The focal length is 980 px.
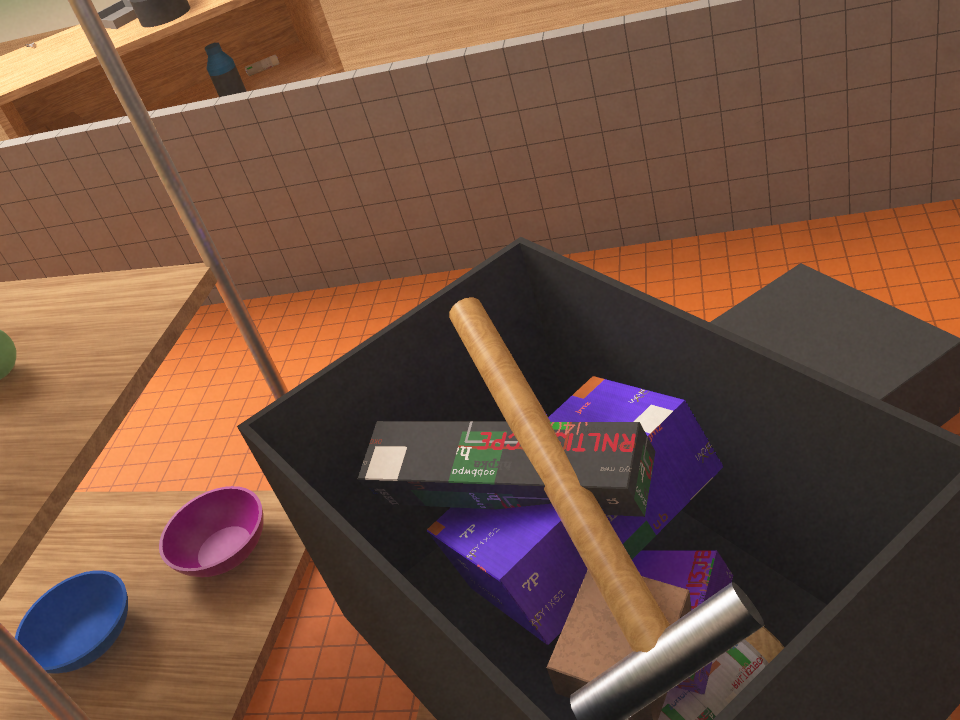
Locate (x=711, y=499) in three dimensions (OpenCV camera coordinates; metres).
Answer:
(0.176, 0.106, 0.743)

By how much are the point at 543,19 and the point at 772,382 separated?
126.26 inches

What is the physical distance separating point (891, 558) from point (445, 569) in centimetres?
42.0

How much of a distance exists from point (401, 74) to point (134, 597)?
56.8cm

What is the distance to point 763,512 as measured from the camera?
692mm

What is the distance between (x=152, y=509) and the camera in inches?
37.17

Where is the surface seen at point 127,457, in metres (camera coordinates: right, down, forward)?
(-0.375, 0.104, 1.040)

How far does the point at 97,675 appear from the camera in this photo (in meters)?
0.802

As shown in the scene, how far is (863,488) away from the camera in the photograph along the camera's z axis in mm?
585

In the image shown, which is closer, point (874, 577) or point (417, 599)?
point (874, 577)

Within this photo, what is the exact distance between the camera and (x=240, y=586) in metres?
0.838

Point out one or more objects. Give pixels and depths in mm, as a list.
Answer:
- bowl (75, 621): 850 mm

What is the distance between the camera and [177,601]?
843mm

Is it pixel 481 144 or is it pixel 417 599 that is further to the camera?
pixel 481 144

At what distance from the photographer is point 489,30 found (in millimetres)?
3602

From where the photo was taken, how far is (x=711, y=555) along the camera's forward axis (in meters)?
0.622

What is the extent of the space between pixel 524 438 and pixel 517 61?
0.504 m

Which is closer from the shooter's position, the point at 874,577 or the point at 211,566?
the point at 874,577
